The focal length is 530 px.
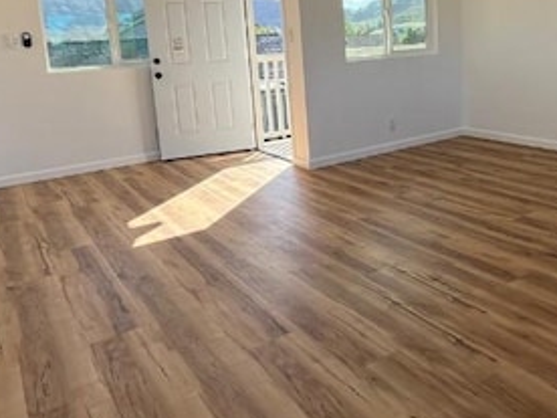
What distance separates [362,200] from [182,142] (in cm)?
247

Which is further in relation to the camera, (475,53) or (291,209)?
(475,53)

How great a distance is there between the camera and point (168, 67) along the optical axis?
18.1 ft

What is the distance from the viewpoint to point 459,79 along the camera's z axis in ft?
18.5

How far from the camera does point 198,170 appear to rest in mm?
5306

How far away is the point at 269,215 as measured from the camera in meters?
3.87

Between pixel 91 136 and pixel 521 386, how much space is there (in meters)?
4.73

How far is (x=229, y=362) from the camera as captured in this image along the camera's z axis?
7.44 ft

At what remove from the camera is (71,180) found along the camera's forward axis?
535 centimetres

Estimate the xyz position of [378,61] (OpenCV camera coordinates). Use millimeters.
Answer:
(999, -1468, 5055)

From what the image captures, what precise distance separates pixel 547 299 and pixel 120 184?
3790mm

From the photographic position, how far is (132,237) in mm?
3731

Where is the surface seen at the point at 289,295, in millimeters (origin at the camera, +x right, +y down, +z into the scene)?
(85, 395, 2711)

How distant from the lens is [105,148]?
5.67 meters

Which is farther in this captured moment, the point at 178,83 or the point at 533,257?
the point at 178,83

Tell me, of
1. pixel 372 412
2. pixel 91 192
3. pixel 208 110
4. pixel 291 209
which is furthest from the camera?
pixel 208 110

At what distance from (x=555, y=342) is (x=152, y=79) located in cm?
459

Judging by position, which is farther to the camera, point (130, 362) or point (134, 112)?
point (134, 112)

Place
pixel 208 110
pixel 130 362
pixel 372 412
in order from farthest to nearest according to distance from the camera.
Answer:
pixel 208 110, pixel 130 362, pixel 372 412

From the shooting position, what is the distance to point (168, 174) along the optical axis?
5.26 m

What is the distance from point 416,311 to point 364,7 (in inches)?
141

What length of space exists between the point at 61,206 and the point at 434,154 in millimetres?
3214

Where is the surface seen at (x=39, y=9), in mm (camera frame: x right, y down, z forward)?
(-2059, -1823, 5086)
